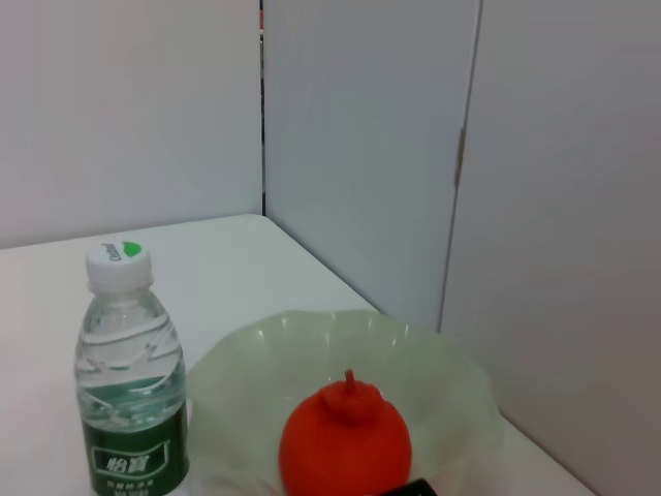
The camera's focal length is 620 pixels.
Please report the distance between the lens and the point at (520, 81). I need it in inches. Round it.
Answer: 17
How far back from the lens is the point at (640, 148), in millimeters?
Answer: 359
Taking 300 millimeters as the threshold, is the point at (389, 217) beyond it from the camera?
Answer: yes
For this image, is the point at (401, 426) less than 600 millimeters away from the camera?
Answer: yes
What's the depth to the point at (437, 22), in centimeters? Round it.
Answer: 49
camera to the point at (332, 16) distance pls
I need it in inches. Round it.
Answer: 25
